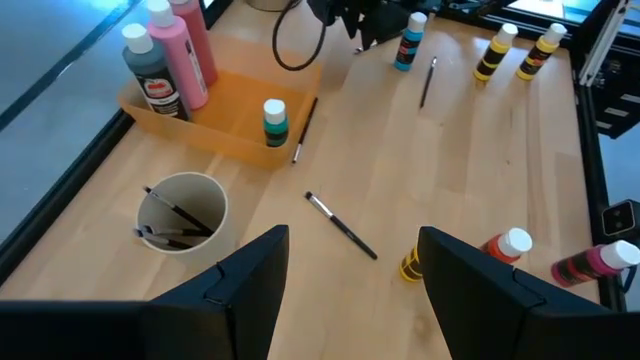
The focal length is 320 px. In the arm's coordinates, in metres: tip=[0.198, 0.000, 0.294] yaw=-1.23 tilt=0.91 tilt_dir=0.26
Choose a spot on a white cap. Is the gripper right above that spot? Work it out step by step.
White cap: pixel (618, 253)
Spot straight below the gripper: (307, 340)
Gap right in the picture ≈ 0.330 m
Gap up in the picture ≈ 0.075 m
Picture right, in the arm's axes = (cos(yaw), sin(yaw)) = (cos(-1.23), sin(-1.23)) = (0.334, -0.942)
Picture up, in the arm's axes = (-sin(yaw), cos(yaw)) = (0.942, 0.334)
Move = gap right × picture right + gap up × picture up = 0.330 × (0.334, -0.942) + 0.075 × (0.942, 0.334) = (0.181, -0.286) m
Goal = tip + move = (0.198, 0.000) + (0.181, -0.286) = (0.379, -0.286) m
Distance to move = √(0.181² + (-0.286)²) = 0.338 m
Lined up (within 0.02 m)? 0.338 ≥ 0.02, so no
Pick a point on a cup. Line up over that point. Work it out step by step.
Cup: pixel (190, 189)
Spot straight below the gripper: (307, 340)
Gap right in the picture ≈ -0.133 m
Gap up in the picture ≈ 0.134 m
Picture right, in the arm's axes = (cos(yaw), sin(yaw)) = (cos(-1.23), sin(-1.23)) = (0.334, -0.942)
Picture up, in the arm's axes = (-sin(yaw), cos(yaw)) = (0.942, 0.334)
Move = gap right × picture right + gap up × picture up = -0.133 × (0.334, -0.942) + 0.134 × (0.942, 0.334) = (0.082, 0.170) m
Goal = tip + move = (0.198, 0.000) + (0.082, 0.170) = (0.280, 0.170) m
Distance to move = √(0.082² + 0.170²) = 0.189 m
Lined up before the move (within 0.02 m)? 0.189 ≥ 0.02, so no
